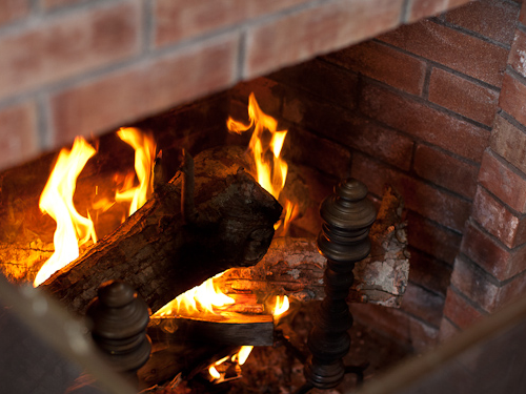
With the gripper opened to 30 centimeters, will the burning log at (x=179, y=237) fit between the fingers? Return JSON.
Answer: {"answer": true}
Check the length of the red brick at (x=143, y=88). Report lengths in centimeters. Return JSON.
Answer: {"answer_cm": 19}
